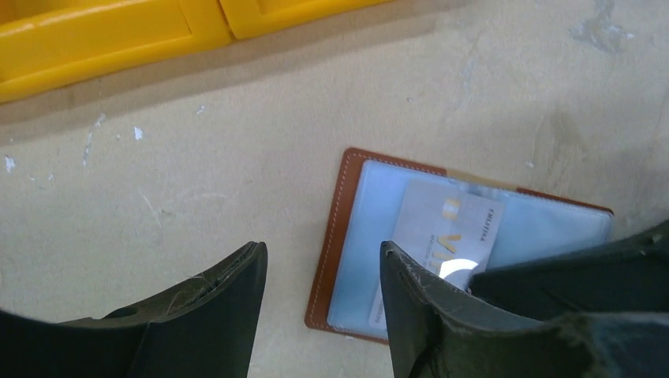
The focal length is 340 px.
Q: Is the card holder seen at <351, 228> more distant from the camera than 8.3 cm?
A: Yes
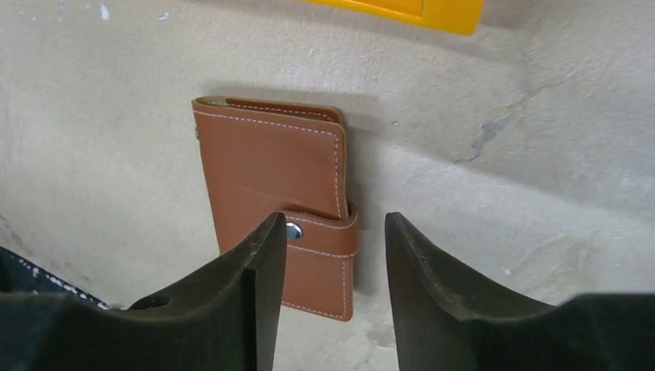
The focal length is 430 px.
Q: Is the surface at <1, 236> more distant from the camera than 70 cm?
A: No
